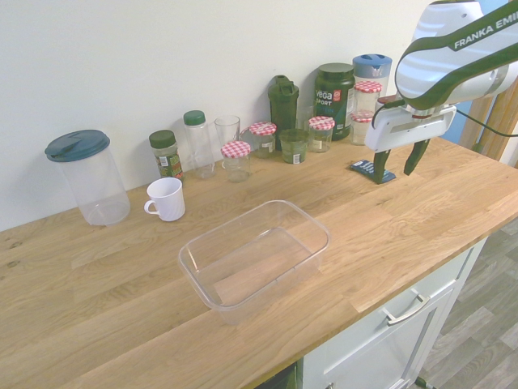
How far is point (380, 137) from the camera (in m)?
0.599
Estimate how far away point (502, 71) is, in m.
0.445
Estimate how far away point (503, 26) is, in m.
0.345
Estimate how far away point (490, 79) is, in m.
0.446
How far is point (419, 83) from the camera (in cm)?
44.1
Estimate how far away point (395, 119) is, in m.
0.587
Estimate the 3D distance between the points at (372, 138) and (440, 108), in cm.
12.9
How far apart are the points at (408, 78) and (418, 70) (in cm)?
1.8
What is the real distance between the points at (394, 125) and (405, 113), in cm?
2.8
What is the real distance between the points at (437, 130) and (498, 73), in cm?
21.7
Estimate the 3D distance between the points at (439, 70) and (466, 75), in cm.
3.4
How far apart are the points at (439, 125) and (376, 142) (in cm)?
15.6
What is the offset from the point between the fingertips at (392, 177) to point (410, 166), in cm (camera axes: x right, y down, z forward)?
3.8, -2.4, -0.5
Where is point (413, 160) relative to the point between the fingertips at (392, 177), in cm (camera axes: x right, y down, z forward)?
3.9, -3.5, -1.5
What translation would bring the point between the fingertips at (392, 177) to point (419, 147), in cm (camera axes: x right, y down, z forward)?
4.0, -6.2, -4.1
